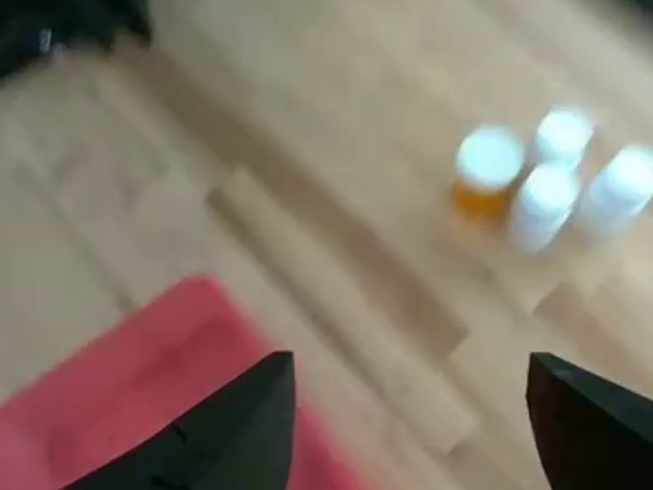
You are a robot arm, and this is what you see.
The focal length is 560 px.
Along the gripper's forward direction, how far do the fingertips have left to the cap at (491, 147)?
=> 307 mm
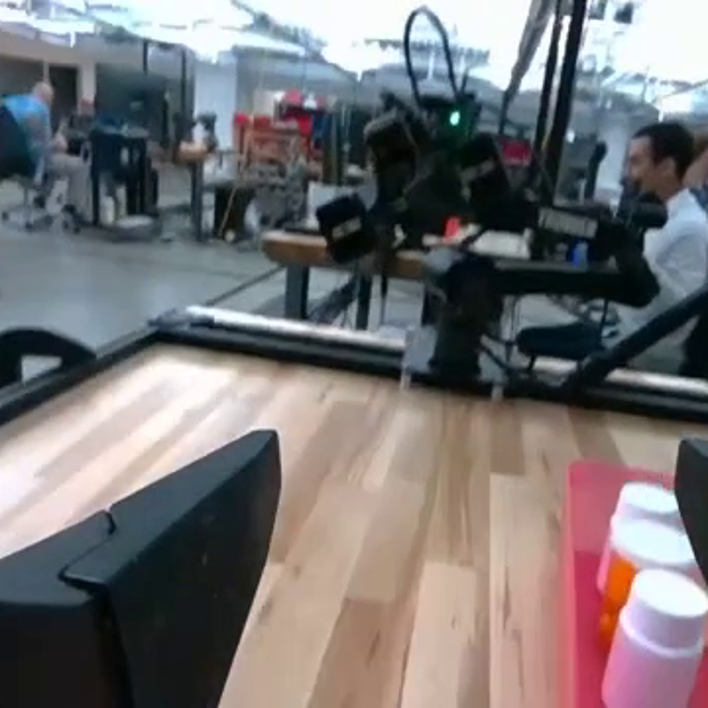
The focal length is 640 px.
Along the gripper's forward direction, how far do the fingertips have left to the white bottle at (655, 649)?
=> 139 mm
